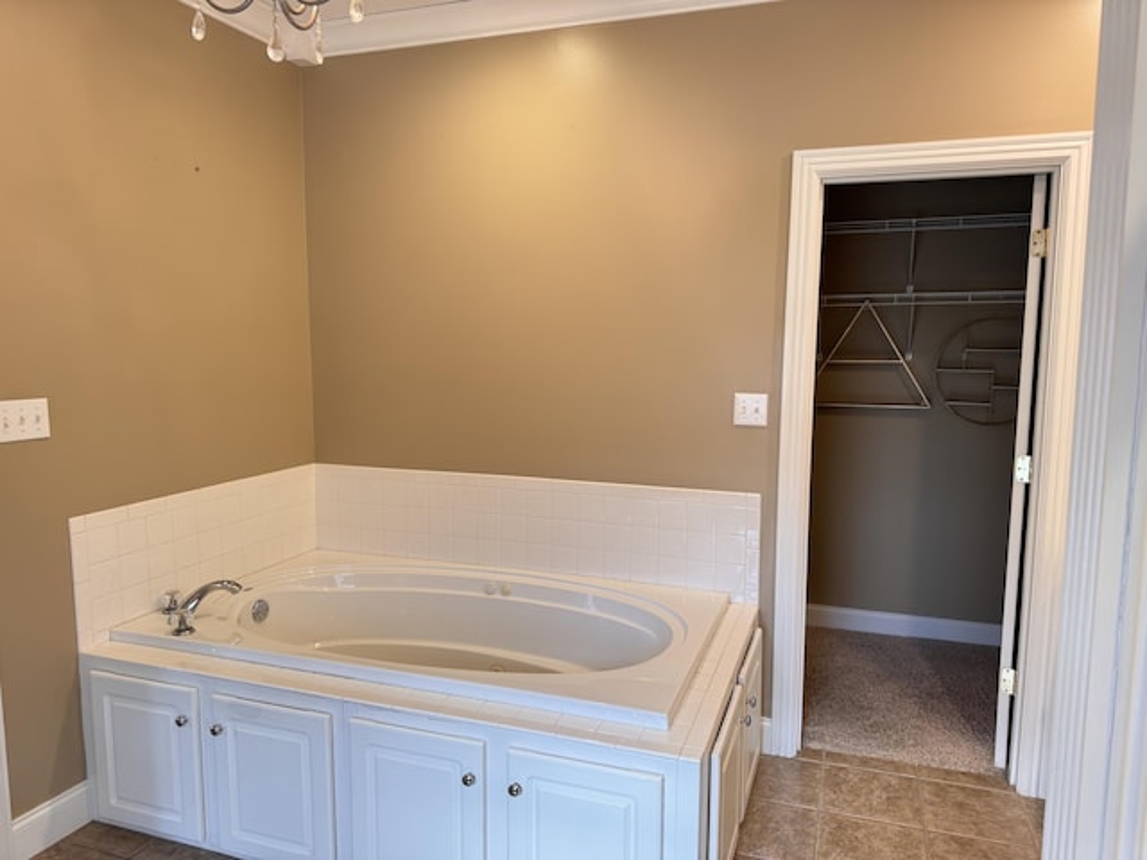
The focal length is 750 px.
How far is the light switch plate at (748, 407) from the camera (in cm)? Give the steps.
Endpoints: (732, 409), (768, 409)
True span ≈ 13.0 cm
Span in the image = 768 − 732 = 36 px
Depth = focal length × true span ÷ span in the image = 750 × 13.0 ÷ 36 = 270.8 cm
